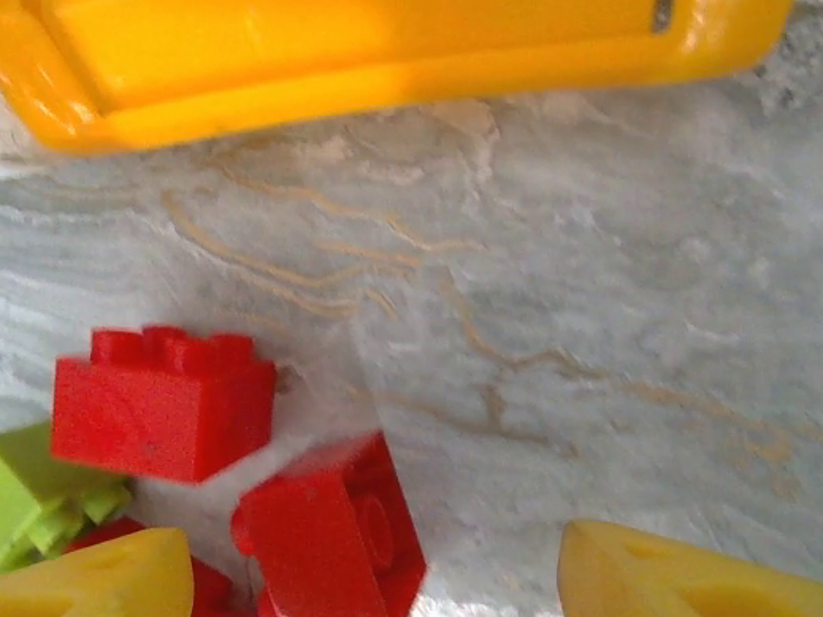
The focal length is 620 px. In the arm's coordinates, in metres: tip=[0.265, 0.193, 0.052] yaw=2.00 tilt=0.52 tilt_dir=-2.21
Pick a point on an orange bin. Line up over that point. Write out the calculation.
Orange bin: at (118, 42)
Where the gripper would land: (422, 490)
Error right in the image ≈ -0.037 m
Error up in the image ≈ 0.080 m
Image right, in the arm's axes = (cos(yaw), sin(yaw)) = (cos(2.00), sin(2.00)) = (-0.416, 0.909)
Image up, in the arm's axes = (-sin(yaw), cos(yaw)) = (-0.909, -0.416)
Move = error right × image right + error up × image up = -0.037 × (-0.416, 0.909) + 0.080 × (-0.909, -0.416) = (-0.057, -0.067) m
Target = tip + move = (0.265, 0.193) + (-0.057, -0.067) = (0.208, 0.126) m
Length of the move = √((-0.057)² + (-0.067)²) = 0.088 m
Lined up already (within 0.02 m)? 0.088 ≥ 0.02, so no
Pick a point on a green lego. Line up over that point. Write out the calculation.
Green lego: at (11, 505)
Where the gripper would land: (422, 490)
Error right in the image ≈ -0.073 m
Error up in the image ≈ 0.002 m
Image right, in the arm's axes = (cos(yaw), sin(yaw)) = (cos(2.00), sin(2.00)) = (-0.416, 0.909)
Image up, in the arm's axes = (-sin(yaw), cos(yaw)) = (-0.909, -0.416)
Move = error right × image right + error up × image up = -0.073 × (-0.416, 0.909) + 0.002 × (-0.909, -0.416) = (0.029, -0.067) m
Target = tip + move = (0.265, 0.193) + (0.029, -0.067) = (0.294, 0.126) m
Length of the move = √(0.029² + (-0.067)²) = 0.073 m
Lined up already (within 0.02 m)? 0.073 ≥ 0.02, so no
